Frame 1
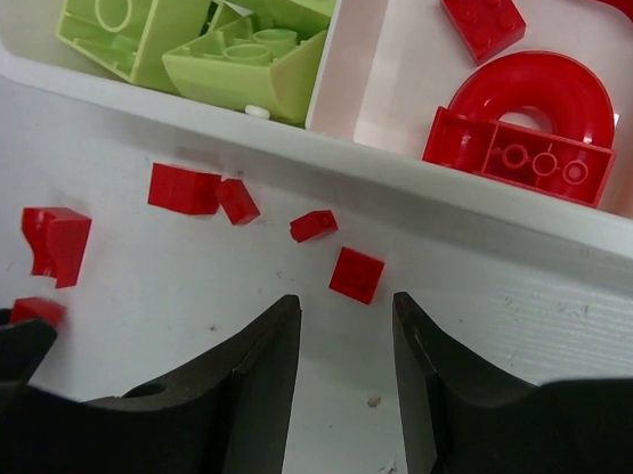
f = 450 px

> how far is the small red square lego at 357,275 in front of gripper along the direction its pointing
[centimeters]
approximately 1.3 cm
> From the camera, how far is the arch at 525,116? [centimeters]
approximately 13.3 cm
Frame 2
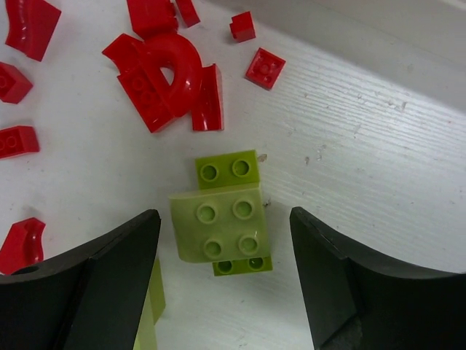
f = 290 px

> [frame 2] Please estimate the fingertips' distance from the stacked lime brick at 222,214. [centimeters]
approximately 2.3 cm
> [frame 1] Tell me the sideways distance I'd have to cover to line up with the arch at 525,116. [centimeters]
right by 5.4 cm
